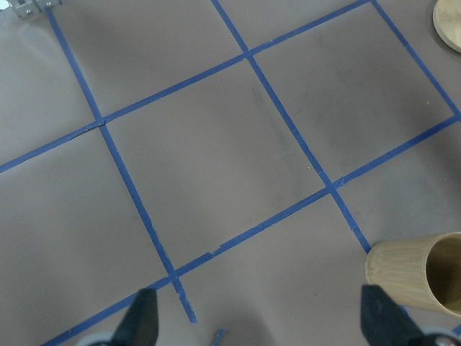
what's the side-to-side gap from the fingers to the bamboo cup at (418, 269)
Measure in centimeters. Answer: right 17.1 cm
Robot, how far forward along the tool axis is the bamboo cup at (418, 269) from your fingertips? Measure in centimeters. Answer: 16.2 cm
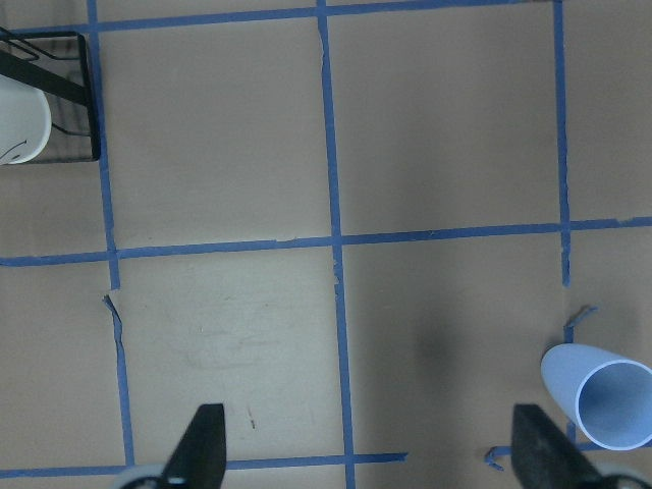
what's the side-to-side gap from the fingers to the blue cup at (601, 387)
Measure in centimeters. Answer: right 26.8 cm
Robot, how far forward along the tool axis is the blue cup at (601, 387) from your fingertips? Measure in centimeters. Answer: 31.2 cm
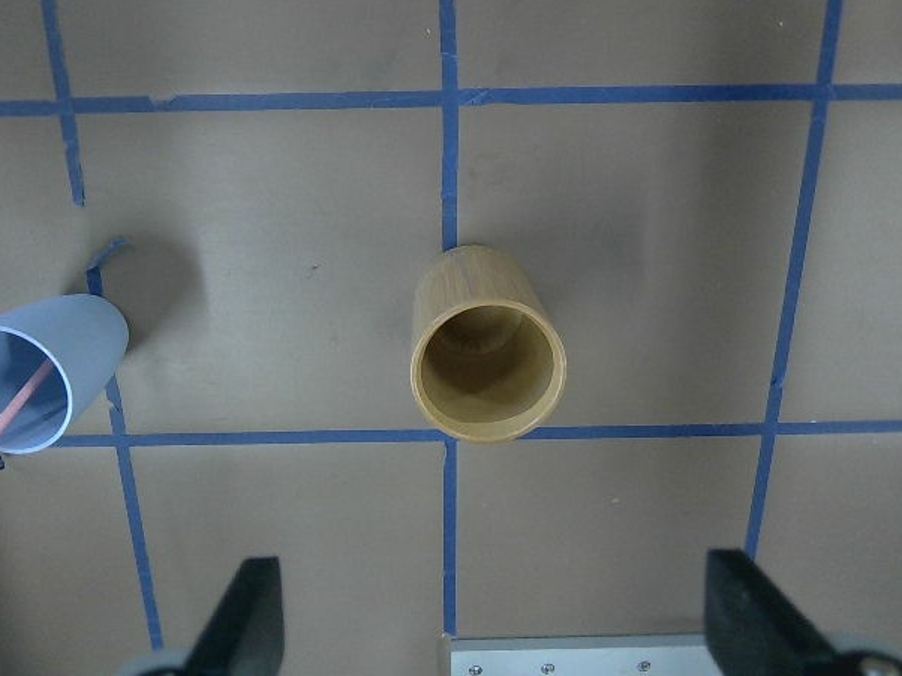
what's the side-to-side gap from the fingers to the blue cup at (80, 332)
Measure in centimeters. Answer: left 23.4 cm
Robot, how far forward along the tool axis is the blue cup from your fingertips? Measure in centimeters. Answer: 27.3 cm
